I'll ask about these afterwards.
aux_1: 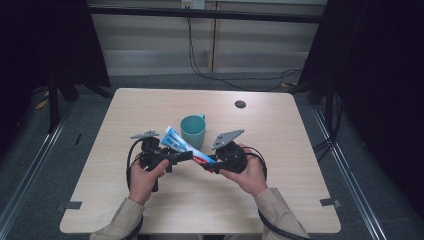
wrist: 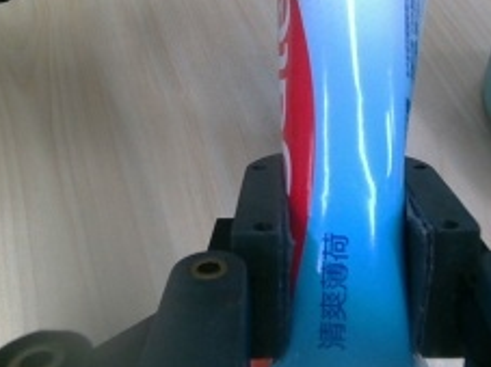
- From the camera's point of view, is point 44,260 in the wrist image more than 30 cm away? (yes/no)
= no
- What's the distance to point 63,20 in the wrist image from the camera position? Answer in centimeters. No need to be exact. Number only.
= 28
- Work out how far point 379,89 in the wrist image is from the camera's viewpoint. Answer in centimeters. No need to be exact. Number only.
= 8
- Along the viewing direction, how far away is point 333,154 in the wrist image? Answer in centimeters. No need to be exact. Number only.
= 8
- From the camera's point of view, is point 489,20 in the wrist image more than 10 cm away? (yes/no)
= yes
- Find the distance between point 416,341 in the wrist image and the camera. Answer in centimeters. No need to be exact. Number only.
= 8
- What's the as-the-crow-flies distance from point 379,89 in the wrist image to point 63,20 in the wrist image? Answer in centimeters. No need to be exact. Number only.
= 24
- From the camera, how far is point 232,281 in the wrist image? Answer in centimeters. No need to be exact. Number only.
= 7
